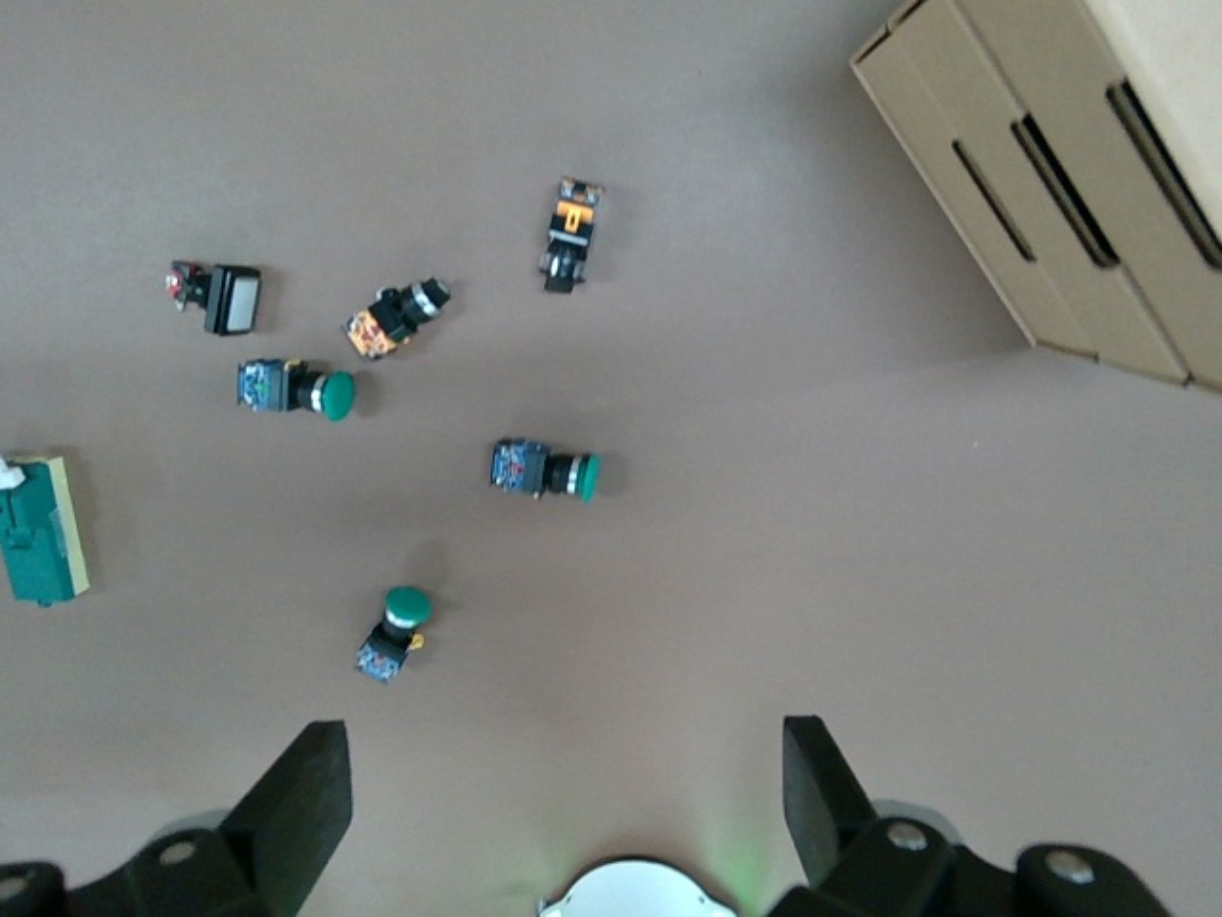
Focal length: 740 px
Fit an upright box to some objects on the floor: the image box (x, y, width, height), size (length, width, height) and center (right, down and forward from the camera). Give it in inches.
1. small toy figure: [540, 178, 65, 114]; [3.0, 1.2, 1.3]; [-1.1, -6.1, 20.3] in
2. small toy figure: [166, 260, 96, 76]; [2.6, 1.8, 1.2]; [-11.6, -4.7, 21.5] in
3. small toy figure: [237, 359, 118, 63]; [3.1, 1.5, 1.2]; [-9.3, -2.2, 22.1] in
4. small toy figure: [489, 439, 112, 63]; [3.2, 1.5, 1.2]; [-1.9, 0.2, 22.3] in
5. small toy figure: [357, 586, 75, 98]; [3.1, 1.6, 1.2]; [-6.9, 5.7, 24.2] in

